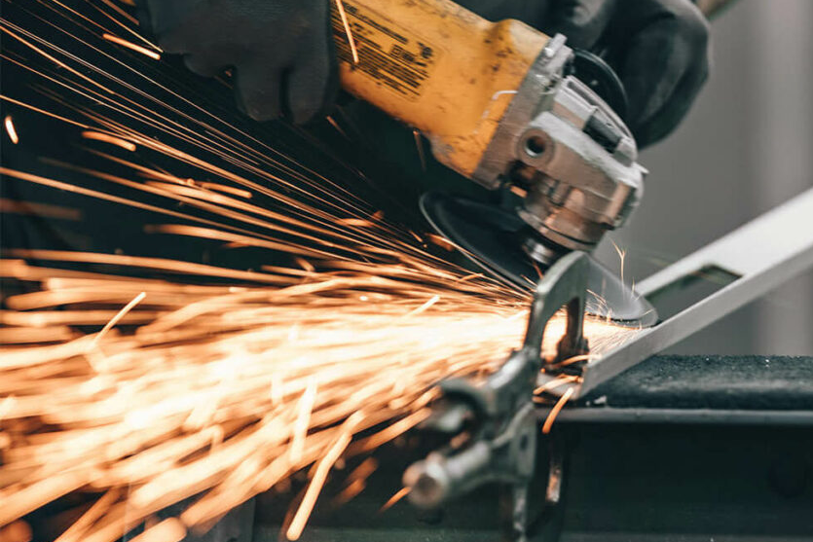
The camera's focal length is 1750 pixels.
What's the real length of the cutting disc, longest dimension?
12.3 centimeters
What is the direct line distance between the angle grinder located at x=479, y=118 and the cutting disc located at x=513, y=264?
7.6 centimeters
